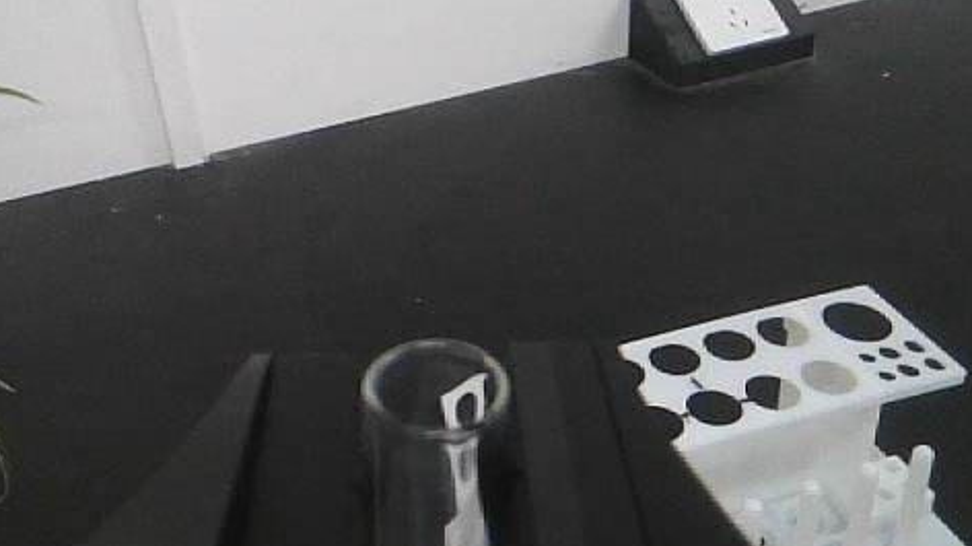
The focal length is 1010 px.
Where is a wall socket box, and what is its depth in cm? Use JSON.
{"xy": [723, 23], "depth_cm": 93.1}
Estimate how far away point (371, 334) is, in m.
0.643
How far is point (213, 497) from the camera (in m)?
0.088
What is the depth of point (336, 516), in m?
0.093
